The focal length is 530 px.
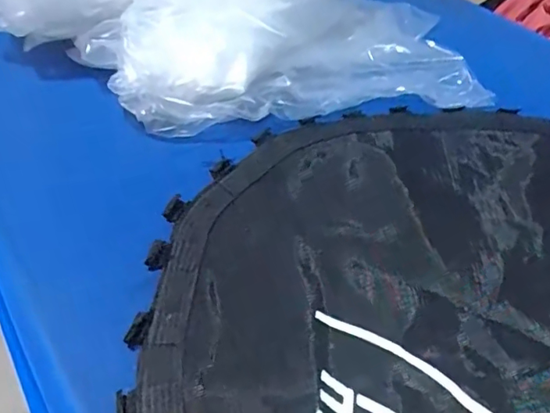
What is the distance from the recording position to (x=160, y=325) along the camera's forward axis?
50.8cm

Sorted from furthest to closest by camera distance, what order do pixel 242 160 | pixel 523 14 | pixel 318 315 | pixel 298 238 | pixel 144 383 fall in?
pixel 523 14 → pixel 242 160 → pixel 298 238 → pixel 318 315 → pixel 144 383

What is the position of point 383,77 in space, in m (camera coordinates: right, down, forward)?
(0.169, -0.203, 0.817)

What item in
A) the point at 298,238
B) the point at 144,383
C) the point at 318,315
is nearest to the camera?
the point at 144,383

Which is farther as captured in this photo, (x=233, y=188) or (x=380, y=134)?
(x=380, y=134)

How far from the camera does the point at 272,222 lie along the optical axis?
0.61 m

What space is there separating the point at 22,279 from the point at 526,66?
1024 mm

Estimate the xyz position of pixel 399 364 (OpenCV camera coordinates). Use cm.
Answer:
(11.3, 14.3, 49.9)

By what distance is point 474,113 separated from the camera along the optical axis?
786 mm

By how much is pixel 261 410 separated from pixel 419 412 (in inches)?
5.27

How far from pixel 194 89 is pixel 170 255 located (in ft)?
0.84

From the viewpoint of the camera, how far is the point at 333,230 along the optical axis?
0.61 meters

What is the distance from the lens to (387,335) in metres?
0.52

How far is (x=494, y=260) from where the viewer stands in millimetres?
597

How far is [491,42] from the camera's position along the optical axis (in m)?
0.97

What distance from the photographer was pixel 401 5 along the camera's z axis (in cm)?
93.4

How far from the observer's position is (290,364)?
492 mm

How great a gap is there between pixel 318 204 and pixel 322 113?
185mm

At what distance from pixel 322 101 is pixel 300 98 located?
1.46 inches

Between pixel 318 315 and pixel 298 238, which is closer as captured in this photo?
pixel 318 315

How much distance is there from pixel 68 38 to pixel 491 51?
0.75 metres

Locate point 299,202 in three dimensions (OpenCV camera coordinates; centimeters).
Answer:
(2.9, -0.6, 63.2)

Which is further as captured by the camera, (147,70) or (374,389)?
(147,70)
